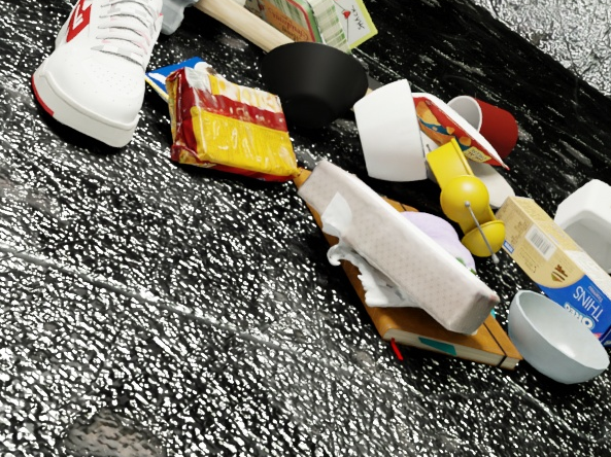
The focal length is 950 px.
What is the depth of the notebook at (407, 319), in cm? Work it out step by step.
Edge pixels: (379, 197), (511, 370)
Physical size: about 20.3 cm
Size in the image = sqrt((511 - 379)^2 + (370 - 197)^2) = 218 px
Distance from the camera = focal length * physical size / size in the image = 950 * 20.3 / 218 = 88.5 cm
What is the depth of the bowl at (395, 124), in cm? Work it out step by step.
Edge pixels: (383, 85), (405, 182)
Physical size: about 11.1 cm
Size in the image = sqrt((405 - 383)^2 + (182 - 85)^2) = 99 px
Distance from the camera = focal length * physical size / size in the image = 950 * 11.1 / 99 = 106.5 cm
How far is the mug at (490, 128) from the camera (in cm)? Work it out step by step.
Edge pixels: (454, 97), (510, 153)
Physical size: about 10.7 cm
Size in the image = sqrt((510 - 454)^2 + (153 - 97)^2) = 79 px
Distance from the camera = focal length * physical size / size in the image = 950 * 10.7 / 79 = 128.7 cm
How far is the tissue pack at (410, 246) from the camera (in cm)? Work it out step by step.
Edge pixels: (307, 175), (484, 321)
Physical size: about 19.3 cm
Size in the image = sqrt((484 - 307)^2 + (321 - 175)^2) = 229 px
Distance from the camera = focal length * physical size / size in the image = 950 * 19.3 / 229 = 80.1 cm
